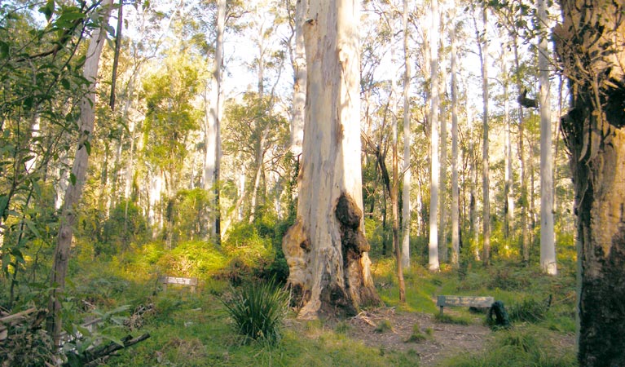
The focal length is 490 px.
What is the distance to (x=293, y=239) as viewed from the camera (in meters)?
10.4

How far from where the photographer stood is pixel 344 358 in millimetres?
6531

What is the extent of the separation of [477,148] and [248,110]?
16.7m

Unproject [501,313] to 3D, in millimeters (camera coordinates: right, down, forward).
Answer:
(3190, 2193, 8211)

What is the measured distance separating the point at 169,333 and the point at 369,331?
344 centimetres

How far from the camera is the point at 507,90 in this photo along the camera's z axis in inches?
1204

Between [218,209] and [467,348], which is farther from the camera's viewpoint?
[218,209]

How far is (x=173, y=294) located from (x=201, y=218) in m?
7.90

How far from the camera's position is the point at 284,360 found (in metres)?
6.23

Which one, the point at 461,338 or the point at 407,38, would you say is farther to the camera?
the point at 407,38

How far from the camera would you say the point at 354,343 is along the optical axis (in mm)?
7414

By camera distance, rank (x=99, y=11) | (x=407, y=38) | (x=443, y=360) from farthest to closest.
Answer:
(x=407, y=38)
(x=443, y=360)
(x=99, y=11)

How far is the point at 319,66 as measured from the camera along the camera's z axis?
34.7 feet

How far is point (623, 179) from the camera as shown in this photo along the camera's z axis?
4641 millimetres

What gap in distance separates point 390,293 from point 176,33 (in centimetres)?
2396

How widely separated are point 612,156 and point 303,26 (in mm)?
7803

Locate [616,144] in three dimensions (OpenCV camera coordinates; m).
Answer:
(2.92, -0.37, 4.68)

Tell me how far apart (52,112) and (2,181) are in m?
0.62

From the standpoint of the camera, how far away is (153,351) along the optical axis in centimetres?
606

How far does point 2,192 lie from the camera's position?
9.99 feet

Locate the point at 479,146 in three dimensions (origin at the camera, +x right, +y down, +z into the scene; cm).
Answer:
(1252, -278, 3647)

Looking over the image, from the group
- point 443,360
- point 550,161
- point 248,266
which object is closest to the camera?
point 443,360

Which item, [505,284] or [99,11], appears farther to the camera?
[505,284]
